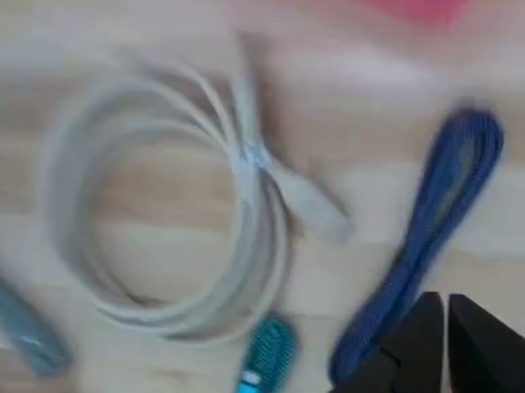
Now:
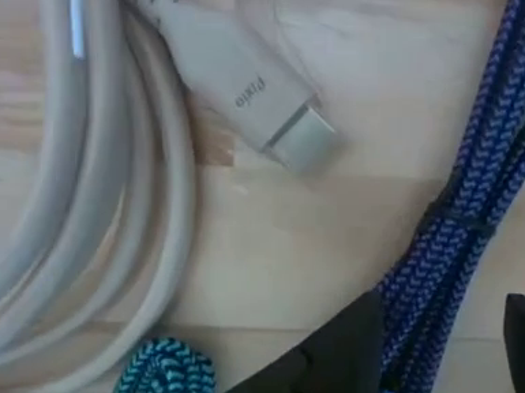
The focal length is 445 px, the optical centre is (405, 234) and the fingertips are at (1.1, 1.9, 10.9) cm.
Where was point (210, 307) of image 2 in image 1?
[294, 304]
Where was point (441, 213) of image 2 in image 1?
[398, 263]
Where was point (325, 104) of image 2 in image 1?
[345, 210]
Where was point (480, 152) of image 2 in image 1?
[413, 236]
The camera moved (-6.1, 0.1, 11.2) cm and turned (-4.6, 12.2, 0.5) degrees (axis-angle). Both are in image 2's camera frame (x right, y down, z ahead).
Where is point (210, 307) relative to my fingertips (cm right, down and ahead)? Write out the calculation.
Match in image 1: (294, 304)
Lens distortion: small
With the camera's turn undone = (294, 304) rotated by (4.6, -12.2, -0.5) degrees = (188, 273)
Shift in y = 273 − 307 = -34 px
Pixels from centre = 273 − 234 = 39 px
Depth = (focal length × move down − pixels from centre × move ahead) ÷ shift = (445 × 0.1 − 39 × 11.2) ÷ (-34) = (44.5 − 436.8) ÷ (-34) = -392.3 ÷ (-34) = 11.5 cm
Right of the camera = (x − centre x) × depth ÷ focal length = (210 − 405) × 11.5 ÷ 445 = -5.0 cm
Down from the camera = (y − centre y) × depth ÷ focal length = (307 − 234) × 11.5 ÷ 445 = 1.9 cm
From the fingertips = (right, down, depth) − fingertips = (-5.0, 1.9, 11.5) − (1.1, 1.9, 10.9) = (-6.1, 0.0, 0.6) cm
Between the fingers? no
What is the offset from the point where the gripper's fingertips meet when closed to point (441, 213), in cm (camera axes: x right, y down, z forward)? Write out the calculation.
Match in image 1: (398, 263)
Lens distortion: small
With the camera's turn undone = (398, 263) rotated by (4.6, -12.2, -0.5) degrees = (302, 228)
Shift in x = 302 − 441 = -139 px
Pixels from centre = 302 − 405 = -103 px
Depth = (focal length × move right − pixels from centre × move ahead) ÷ shift = (445 × (-6.1) − (-103) × 11.2) ÷ (-139) = (-2714.5 − (-1153.6)) ÷ (-139) = -1560.9 ÷ (-139) = 11.2 cm
Right of the camera = (x − centre x) × depth ÷ focal length = (441 − 405) × 11.2 ÷ 445 = 0.9 cm
Down from the camera = (y − centre y) × depth ÷ focal length = (213 − 234) × 11.2 ÷ 445 = -0.5 cm
From the fingertips = (right, down, depth) − fingertips = (0.9, -0.5, 11.2) − (1.1, 1.9, 10.9) = (-0.2, -2.4, 0.3) cm
Between the fingers? no
